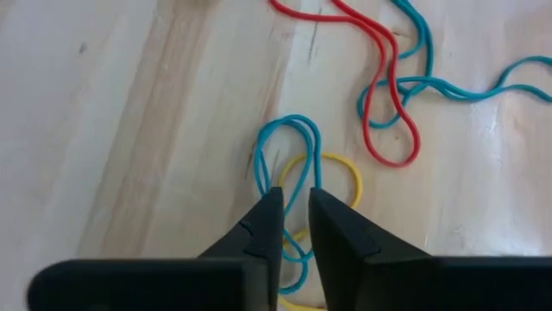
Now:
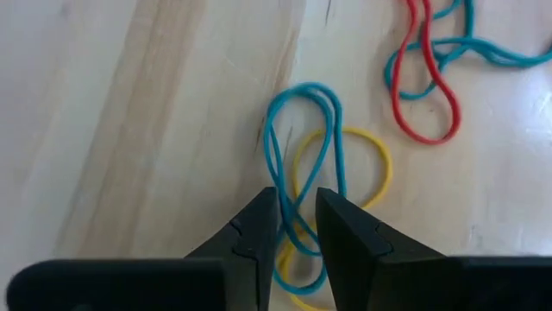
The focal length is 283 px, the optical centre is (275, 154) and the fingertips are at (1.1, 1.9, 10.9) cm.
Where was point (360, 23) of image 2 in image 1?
[338, 62]
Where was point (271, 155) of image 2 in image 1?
[260, 176]
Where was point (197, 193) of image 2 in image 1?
[198, 208]
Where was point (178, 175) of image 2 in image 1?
[182, 192]
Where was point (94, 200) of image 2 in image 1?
[108, 216]
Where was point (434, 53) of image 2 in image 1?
[399, 89]
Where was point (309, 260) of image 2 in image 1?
[291, 265]
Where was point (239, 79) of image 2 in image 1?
[234, 108]
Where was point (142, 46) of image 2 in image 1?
[151, 80]
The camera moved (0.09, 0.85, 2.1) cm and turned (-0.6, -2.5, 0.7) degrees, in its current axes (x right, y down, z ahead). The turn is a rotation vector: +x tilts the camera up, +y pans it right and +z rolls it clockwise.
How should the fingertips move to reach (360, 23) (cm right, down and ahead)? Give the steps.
Same point in image 1: (338, 62)
Lens distortion: small
With the camera's turn undone = (338, 62) rotated by (0.6, 2.5, -0.7) degrees = (350, 57)
Disparity in y = 57 - 23 = 34 px
Pixels from centre = 57 - 154 = -97 px
Depth = (focal length * move down - pixels from centre * move ahead) / disparity = (283 * 0.85 - (-97) * 2.1) / 34 = (240.55 - (-203.7)) / 34 = 444.25 / 34 = 13.1 cm
Right of the camera = (x - centre x) * depth / focal length = (360 - 275) * 13.1 / 283 = 3.9 cm
Down from the camera = (y - centre y) * depth / focal length = (23 - 154) * 13.1 / 283 = -6.1 cm
From the fingertips = (right, down, depth) - fingertips = (3.9, -6.1, 13.1) - (1.1, 1.9, 10.9) = (2.8, -8.0, 2.2) cm
If I closed now, would that point be between the fingertips? no
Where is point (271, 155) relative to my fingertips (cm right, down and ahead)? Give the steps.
Same point in image 1: (260, 176)
Lens distortion: small
With the camera's turn undone = (260, 176) rotated by (0.6, 2.5, -0.7) degrees = (273, 173)
Disparity in y = 173 - 155 = 18 px
Pixels from centre = 173 - 154 = 19 px
Depth = (focal length * move down - pixels from centre * move ahead) / disparity = (283 * 0.85 - 19 * 2.1) / 18 = (240.55 - 39.9) / 18 = 200.65 / 18 = 11.1 cm
Right of the camera = (x - centre x) * depth / focal length = (271 - 275) * 11.1 / 283 = -0.2 cm
Down from the camera = (y - centre y) * depth / focal length = (155 - 154) * 11.1 / 283 = 0.0 cm
From the fingertips = (right, down, depth) - fingertips = (-0.2, 0.0, 11.1) - (1.1, 1.9, 10.9) = (-1.3, -1.9, 0.2) cm
If I closed now, would that point be between the fingertips? maybe
